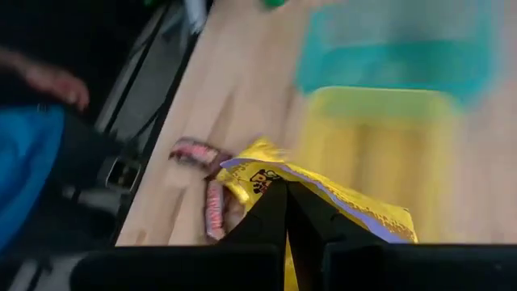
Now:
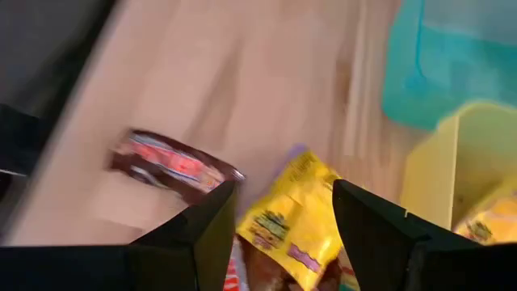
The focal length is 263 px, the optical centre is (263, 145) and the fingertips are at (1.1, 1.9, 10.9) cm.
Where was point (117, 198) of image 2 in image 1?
[174, 174]
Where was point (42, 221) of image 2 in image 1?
[145, 190]
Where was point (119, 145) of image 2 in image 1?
[173, 147]
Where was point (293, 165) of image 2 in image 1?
[250, 142]
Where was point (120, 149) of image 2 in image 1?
[174, 149]
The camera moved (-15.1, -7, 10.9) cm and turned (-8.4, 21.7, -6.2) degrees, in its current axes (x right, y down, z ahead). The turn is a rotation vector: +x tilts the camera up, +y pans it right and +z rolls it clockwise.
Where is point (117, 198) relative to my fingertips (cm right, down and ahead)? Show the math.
Same point in image 1: (174, 174)
Lens distortion: small
Corrected for the turn = (174, 174) rotated by (8.4, -21.7, 6.2) degrees = (39, 119)
Parallax in y = 119 - 198 = -79 px
Pixels from centre = 119 - 145 = -26 px
Depth = (focal length · move down - pixels from centre · move ahead) / parallax = (263 · (-7) - (-26) · 10.9) / (-79) = (-1841 - (-283.4)) / (-79) = -1557.6 / (-79) = 19.7 cm
Right of the camera ≈ -11.1 cm
Down from the camera ≈ 4.0 cm
From the fingertips = (right, down, depth) - fingertips = (-11.1, 4.0, 19.7) - (1.1, 1.9, 10.9) = (-12.2, 2.1, 8.8) cm
If I closed now, would that point be between the fingertips? no
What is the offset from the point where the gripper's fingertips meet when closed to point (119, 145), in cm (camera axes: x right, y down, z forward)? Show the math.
Same point in image 1: (173, 147)
Lens distortion: small
Corrected for the turn = (173, 147) rotated by (8.4, -21.7, 6.2) degrees = (38, 85)
Parallax in x = 38 - 119 = -81 px
Pixels from centre = 38 - 263 = -225 px
Depth = (focal length · move right - pixels from centre · move ahead) / parallax = (263 · (-15.1) - (-225) · 10.9) / (-81) = (-3971.3 - (-2452.5)) / (-81) = -1518.8 / (-81) = 18.8 cm
Right of the camera = (x - centre x) · depth / focal length = (119 - 263) · 18.8 / 263 = -10.3 cm
Down from the camera = (y - centre y) · depth / focal length = (145 - 145) · 18.8 / 263 = 0.0 cm
From the fingertips = (right, down, depth) - fingertips = (-10.3, 0.0, 18.8) - (1.1, 1.9, 10.9) = (-11.4, -1.9, 7.9) cm
If I closed now, would that point be between the fingertips? no
